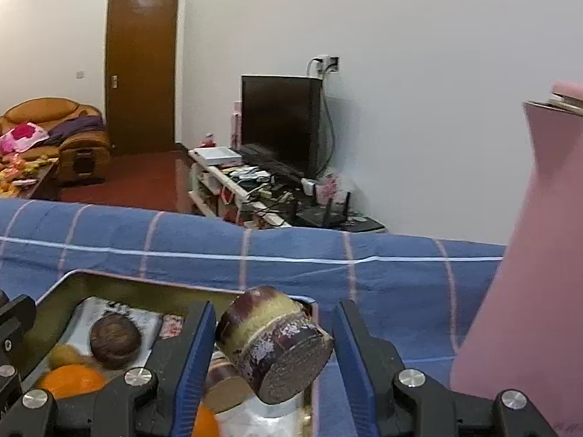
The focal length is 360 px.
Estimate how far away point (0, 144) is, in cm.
269.0
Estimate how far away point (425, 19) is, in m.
1.038
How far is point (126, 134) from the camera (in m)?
4.088
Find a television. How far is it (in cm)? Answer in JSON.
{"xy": [281, 108], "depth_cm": 171.1}
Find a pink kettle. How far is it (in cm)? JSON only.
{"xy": [567, 285], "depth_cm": 12.5}
